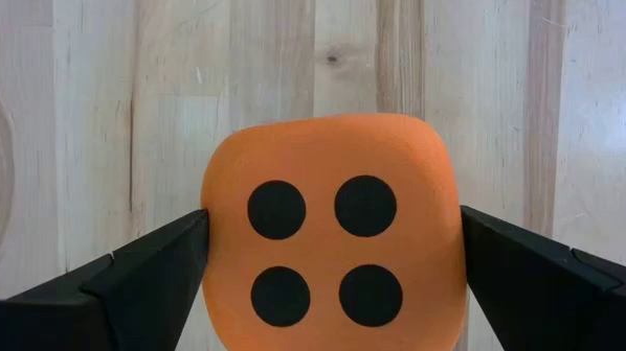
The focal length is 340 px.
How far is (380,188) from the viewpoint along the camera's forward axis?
92mm

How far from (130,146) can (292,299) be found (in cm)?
11.9

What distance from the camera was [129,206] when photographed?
6.60 inches

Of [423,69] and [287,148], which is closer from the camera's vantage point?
[287,148]

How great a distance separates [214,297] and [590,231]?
195mm

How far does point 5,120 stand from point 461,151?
225 mm

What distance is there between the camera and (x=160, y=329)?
77 millimetres

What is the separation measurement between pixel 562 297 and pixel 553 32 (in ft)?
0.517

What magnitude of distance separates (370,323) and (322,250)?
0.078ft

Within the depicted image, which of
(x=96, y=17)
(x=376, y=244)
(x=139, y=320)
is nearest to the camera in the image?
(x=139, y=320)

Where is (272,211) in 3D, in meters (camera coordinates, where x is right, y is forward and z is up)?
(-0.011, 0.094, -0.010)

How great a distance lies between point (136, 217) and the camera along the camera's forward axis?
16.8cm

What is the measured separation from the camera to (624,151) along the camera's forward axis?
7.05 inches

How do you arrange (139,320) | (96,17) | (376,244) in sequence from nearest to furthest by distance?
(139,320) → (376,244) → (96,17)

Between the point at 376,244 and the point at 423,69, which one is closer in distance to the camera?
the point at 376,244

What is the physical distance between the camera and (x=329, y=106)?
0.168 metres

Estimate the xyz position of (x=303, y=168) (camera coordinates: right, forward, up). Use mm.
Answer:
(-3, 93, 2)

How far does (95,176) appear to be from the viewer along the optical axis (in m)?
0.165

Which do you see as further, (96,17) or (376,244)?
(96,17)

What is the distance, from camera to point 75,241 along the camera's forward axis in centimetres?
16.8

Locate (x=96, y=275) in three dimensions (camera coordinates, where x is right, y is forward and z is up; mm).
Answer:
(-41, 64, -19)

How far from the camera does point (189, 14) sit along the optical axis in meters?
0.160
